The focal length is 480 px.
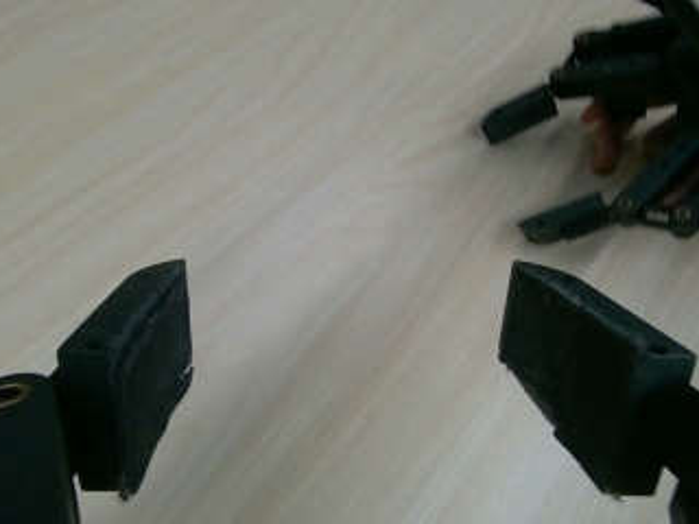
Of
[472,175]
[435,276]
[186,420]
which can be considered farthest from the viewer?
[472,175]

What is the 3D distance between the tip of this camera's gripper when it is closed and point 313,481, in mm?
118

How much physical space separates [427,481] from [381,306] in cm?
8.0

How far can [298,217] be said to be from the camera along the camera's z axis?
0.837 ft

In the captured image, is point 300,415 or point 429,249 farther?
point 429,249

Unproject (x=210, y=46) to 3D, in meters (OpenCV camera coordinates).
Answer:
(-0.092, -0.143, 0.306)

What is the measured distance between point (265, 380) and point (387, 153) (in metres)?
0.15

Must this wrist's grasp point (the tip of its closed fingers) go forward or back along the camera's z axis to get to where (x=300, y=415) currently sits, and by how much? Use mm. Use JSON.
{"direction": "forward", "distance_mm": 93}

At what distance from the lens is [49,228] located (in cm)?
22.8

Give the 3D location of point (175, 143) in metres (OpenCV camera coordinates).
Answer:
(-0.101, -0.069, 0.266)

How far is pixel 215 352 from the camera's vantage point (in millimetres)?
213

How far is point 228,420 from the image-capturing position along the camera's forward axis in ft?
0.66

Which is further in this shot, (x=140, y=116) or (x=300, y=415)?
(x=140, y=116)

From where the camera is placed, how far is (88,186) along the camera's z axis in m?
0.24

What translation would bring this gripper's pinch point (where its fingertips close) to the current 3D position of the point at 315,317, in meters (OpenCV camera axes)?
(-0.016, 0.019, 0.115)

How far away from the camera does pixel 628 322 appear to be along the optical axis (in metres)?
0.08

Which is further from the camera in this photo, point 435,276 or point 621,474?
point 435,276

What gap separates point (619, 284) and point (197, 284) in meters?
0.22

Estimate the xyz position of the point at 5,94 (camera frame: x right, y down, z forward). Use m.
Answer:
(-0.205, -0.100, 0.263)

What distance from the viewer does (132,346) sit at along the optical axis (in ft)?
0.23

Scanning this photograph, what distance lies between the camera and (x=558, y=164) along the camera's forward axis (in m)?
0.30

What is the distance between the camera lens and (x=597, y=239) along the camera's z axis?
0.913 ft

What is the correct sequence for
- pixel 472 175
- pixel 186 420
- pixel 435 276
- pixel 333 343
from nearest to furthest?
pixel 186 420, pixel 333 343, pixel 435 276, pixel 472 175

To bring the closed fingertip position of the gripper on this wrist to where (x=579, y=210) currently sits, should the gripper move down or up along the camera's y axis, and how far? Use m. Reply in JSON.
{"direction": "up", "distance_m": 0.033}

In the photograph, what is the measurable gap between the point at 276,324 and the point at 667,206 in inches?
7.36

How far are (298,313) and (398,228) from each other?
0.07 meters
